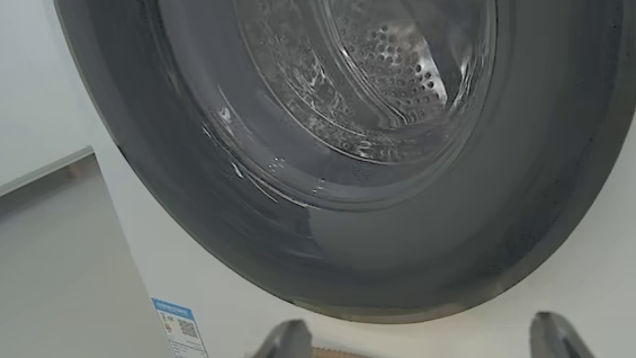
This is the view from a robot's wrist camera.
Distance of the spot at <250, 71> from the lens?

0.57 m, roughly.

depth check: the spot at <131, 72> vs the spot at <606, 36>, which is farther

The spot at <131, 72>.

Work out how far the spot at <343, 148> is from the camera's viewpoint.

I'd estimate 0.56 m.

